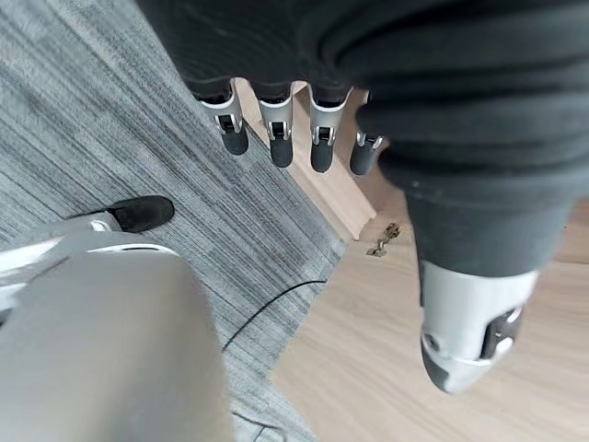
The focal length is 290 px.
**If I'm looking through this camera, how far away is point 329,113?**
about 14.8cm

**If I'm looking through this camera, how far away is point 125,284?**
about 20.6cm

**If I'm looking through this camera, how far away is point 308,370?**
about 65.8cm

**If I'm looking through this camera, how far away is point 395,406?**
about 48.7cm

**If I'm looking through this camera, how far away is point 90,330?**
about 17.5cm

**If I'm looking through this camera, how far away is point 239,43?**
about 6.6cm

